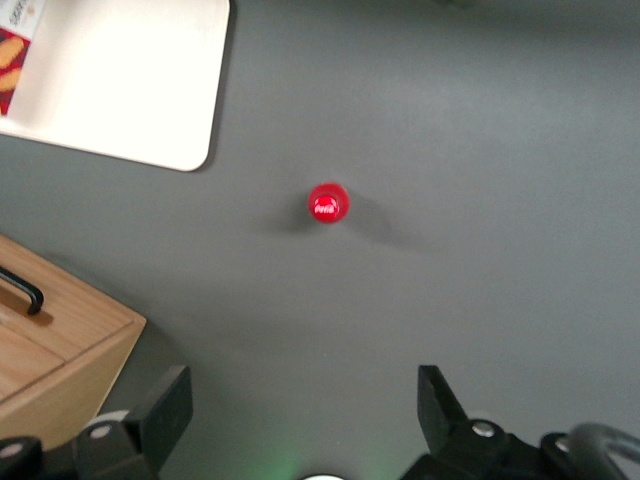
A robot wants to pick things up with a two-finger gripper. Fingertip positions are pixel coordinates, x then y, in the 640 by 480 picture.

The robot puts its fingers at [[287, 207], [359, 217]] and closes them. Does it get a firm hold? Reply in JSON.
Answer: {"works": true}

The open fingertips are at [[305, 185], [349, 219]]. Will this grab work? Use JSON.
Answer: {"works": true}

